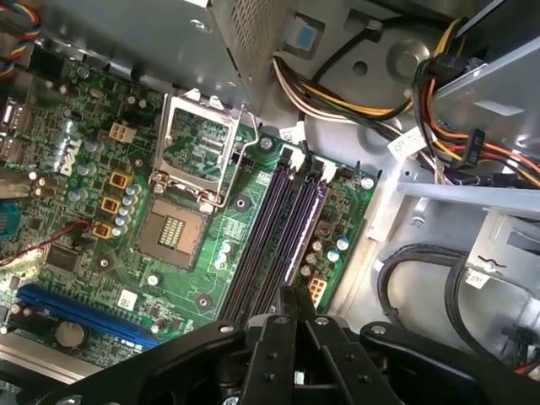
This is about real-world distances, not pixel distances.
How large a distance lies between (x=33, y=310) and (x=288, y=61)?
247mm

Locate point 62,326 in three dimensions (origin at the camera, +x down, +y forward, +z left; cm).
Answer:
(8.5, 23.2, 14.6)

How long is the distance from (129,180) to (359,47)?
17.8 centimetres

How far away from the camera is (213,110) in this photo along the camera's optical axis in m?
0.194

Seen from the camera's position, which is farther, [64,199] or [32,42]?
[64,199]

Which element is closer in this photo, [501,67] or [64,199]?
[501,67]

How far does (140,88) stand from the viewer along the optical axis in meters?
0.219

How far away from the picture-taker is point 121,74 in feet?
0.739

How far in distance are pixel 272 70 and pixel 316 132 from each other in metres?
0.050

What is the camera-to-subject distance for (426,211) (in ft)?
0.771

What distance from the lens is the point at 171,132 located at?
221 mm

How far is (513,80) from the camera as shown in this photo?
13.1cm

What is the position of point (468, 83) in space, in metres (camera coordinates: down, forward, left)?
(-0.055, 0.148, -0.089)

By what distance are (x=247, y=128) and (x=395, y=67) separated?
108mm

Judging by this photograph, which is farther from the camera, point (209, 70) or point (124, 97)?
point (124, 97)

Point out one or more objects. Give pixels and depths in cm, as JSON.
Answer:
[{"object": "open processor socket", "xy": [197, 150], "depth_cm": 22.3}]

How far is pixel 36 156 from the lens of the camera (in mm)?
226

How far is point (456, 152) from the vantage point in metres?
0.197
